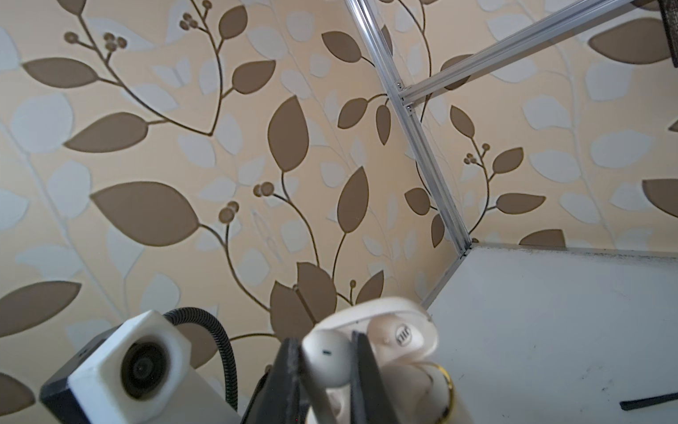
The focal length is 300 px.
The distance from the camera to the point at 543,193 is 26 inches.
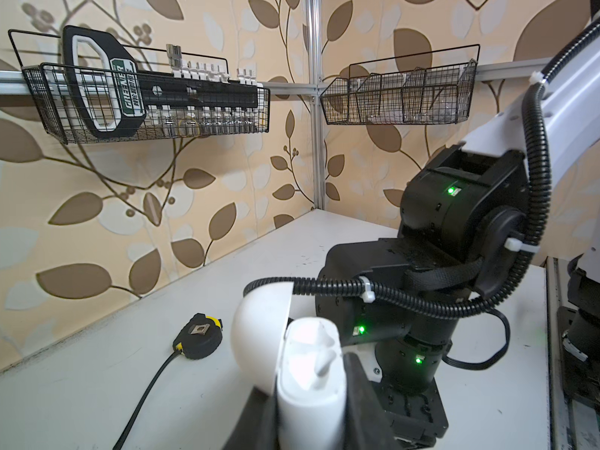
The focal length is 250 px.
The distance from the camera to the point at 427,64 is 26 inches.
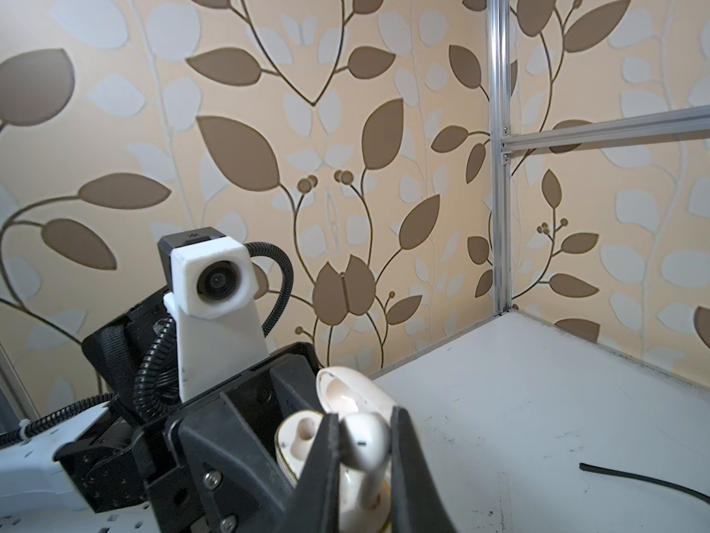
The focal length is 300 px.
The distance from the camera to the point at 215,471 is 5 inches.
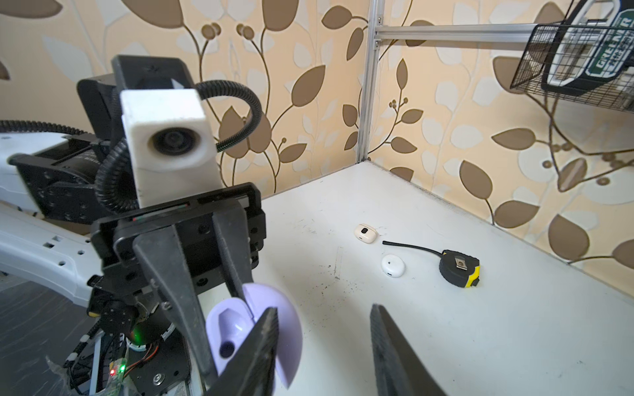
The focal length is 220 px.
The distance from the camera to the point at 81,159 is 8 inches.
